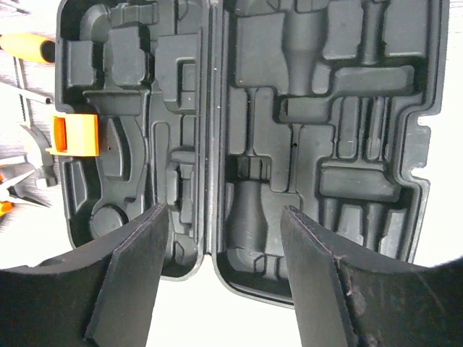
1. If x were measured rightward from the left edge, which of the screwdriver located at (26,46) and the image centre would have the higher x, the centre or the object?
the centre
2. Seen from the wrist camera, should the robot steer its gripper left or right to approach the screwdriver located at (26,46)?
left
